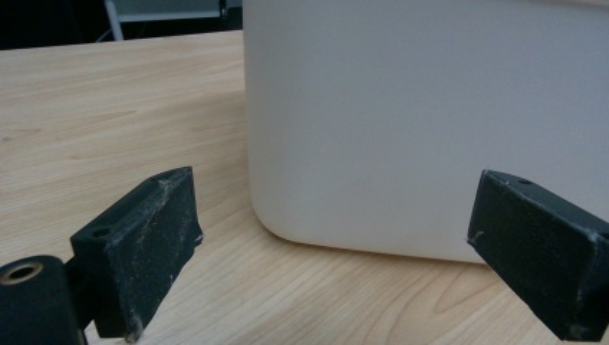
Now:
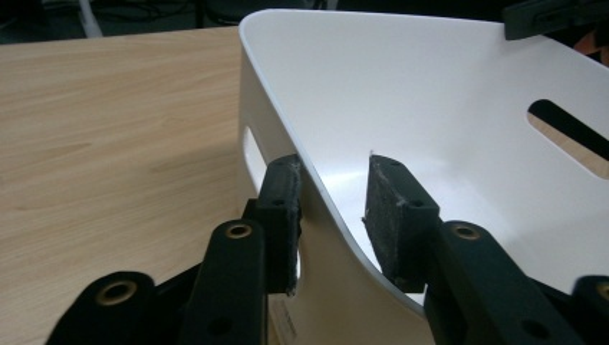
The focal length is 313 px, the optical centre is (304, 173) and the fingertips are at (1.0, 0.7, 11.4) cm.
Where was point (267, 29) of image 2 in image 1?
out of view
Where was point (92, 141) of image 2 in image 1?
[137, 109]
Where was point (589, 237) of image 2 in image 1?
out of view
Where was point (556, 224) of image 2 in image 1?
out of view
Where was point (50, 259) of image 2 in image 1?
[101, 195]
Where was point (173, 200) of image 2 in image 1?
[214, 151]
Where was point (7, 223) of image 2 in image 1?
[62, 168]
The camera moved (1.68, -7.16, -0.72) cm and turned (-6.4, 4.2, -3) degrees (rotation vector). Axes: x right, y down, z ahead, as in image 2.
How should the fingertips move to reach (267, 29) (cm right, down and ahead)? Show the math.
Match in image 1: out of view, so can't triangulate
Estimated depth ≈ 18.7 cm
Right of the camera = (x − centre x) × depth / focal length = (267 − 304) × 18.7 / 313 = -2.2 cm
Down from the camera = (y − centre y) × depth / focal length = (29 − 173) × 18.7 / 313 = -8.6 cm
From the fingertips = (right, down, depth) − fingertips = (-2.2, -8.6, 18.7) − (1.0, 0.7, 11.4) = (-3.2, -9.3, 7.3) cm
Between the fingers? no
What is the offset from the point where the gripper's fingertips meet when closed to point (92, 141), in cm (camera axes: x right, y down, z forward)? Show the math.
Match in image 1: (137, 109)
Lens distortion: small
Corrected for the turn = (137, 109) rotated by (6.4, -4.2, 3) degrees = (105, 58)
Parallax in y = 58 − 141 = -83 px
Pixels from centre = 58 − 173 = -115 px
Depth = (focal length × move down − pixels from centre × move ahead) / parallax = (313 × (-7.16) − (-115) × (-0.72)) / (-83) = (-2241.08 − 82.8) / (-83) = -2323.88 / (-83) = 28.0 cm
Right of the camera ≈ -19.2 cm
Down from the camera ≈ -2.9 cm
From the fingertips = (right, down, depth) − fingertips = (-19.2, -2.9, 28.0) − (1.0, 0.7, 11.4) = (-20.2, -3.6, 16.6) cm
Between the fingers? no
